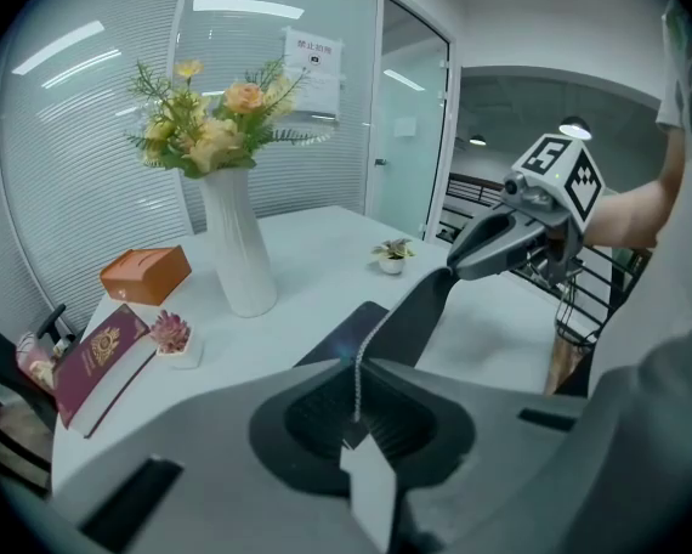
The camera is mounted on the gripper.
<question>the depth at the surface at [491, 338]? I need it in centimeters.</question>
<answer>25.5 centimeters or so.</answer>
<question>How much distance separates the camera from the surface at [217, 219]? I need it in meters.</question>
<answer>The camera is 0.213 meters from the surface at [217, 219].</answer>
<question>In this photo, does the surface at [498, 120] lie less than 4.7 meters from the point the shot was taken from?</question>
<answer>yes</answer>
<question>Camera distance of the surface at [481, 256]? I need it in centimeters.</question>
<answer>About 15.5 centimeters.</answer>
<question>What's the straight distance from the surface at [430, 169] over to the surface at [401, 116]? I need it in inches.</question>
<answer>Around 29.5 inches, point to point.</answer>
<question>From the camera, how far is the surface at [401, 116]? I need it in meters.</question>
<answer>Around 1.590 meters.</answer>
